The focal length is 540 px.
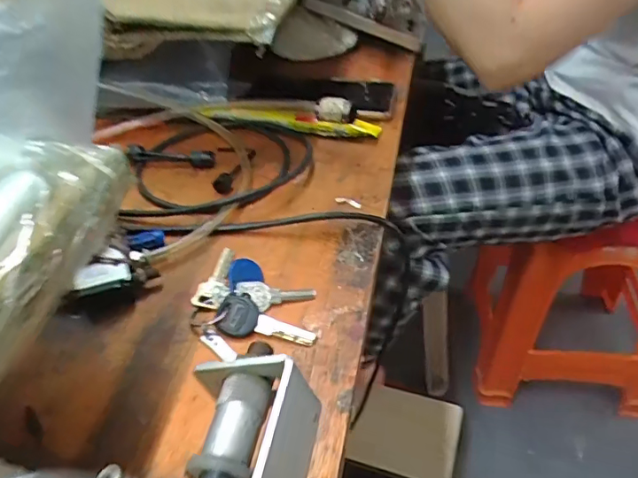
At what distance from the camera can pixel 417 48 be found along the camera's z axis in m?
0.701

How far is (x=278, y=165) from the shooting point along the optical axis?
20.03 inches

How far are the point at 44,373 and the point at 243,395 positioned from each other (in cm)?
16.9

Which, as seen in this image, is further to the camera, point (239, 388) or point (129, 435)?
point (129, 435)

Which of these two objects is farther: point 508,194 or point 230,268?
point 508,194

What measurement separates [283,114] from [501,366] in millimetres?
756

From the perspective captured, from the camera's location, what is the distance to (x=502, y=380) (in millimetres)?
1095

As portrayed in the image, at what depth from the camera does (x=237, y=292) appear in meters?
0.384

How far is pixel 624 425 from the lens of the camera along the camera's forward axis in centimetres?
111.9

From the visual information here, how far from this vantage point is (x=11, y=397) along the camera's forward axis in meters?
0.328

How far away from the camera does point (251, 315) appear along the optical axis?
0.364 meters

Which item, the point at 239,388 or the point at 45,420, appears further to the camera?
the point at 45,420

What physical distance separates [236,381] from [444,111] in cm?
75.9

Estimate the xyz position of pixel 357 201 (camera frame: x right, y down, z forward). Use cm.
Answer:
(3.3, -3.3, 47.1)

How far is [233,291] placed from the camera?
0.385m

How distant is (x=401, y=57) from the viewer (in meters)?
0.712

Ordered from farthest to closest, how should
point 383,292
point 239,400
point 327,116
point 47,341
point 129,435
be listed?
point 383,292 → point 327,116 → point 47,341 → point 129,435 → point 239,400

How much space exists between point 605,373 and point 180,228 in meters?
0.920

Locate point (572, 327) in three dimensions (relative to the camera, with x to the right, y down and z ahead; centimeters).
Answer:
(59.7, 20.7, 127.9)

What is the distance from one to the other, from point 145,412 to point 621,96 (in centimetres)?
68.6

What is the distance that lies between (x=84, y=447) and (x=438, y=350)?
872 mm

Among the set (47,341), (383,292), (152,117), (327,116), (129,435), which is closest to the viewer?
(129,435)

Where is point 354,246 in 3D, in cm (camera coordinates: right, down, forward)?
(2.7, 0.6, 42.6)
